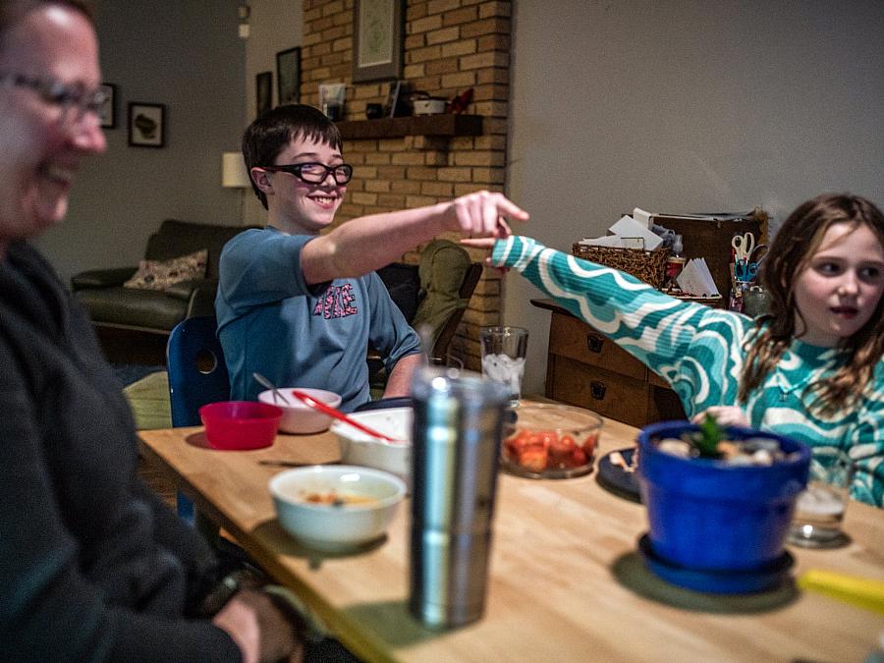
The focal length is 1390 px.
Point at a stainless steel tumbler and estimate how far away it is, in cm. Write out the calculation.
Location: (452, 493)
Edge pixels: (446, 627), (460, 371)
Size in the image = √((460 - 446)² + (627 - 371)²) = 256 px
True size ≈ 24.0 cm
Distance from the camera = focal length × true size / size in the image = 1390 × 24.0 / 256 = 130.3 cm
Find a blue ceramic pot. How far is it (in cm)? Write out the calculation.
Location: (717, 502)
Edge pixels: (640, 490), (792, 514)
Size in the image = √((792 - 640)² + (514 - 490)²) = 154 px
True size ≈ 15.6 cm
Distance from the camera = focal length × true size / size in the image = 1390 × 15.6 / 154 = 140.8 cm
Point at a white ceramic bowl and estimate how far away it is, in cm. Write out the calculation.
Location: (334, 517)
Edge pixels: (274, 505), (401, 501)
Size in the image = √((401 - 274)² + (505 - 501)²) = 127 px
True size ≈ 13.6 cm
Distance from the camera = focal length × true size / size in the image = 1390 × 13.6 / 127 = 148.9 cm
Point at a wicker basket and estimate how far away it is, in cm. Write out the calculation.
Location: (629, 260)
Edge pixels: (572, 248), (665, 269)
Size in the image = √((665 - 572)² + (269 - 248)²) = 95 px
True size ≈ 22.6 cm
Distance from the camera = focal length × true size / size in the image = 1390 × 22.6 / 95 = 330.7 cm
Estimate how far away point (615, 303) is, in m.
2.150
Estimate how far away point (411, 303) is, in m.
4.411
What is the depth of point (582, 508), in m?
1.650
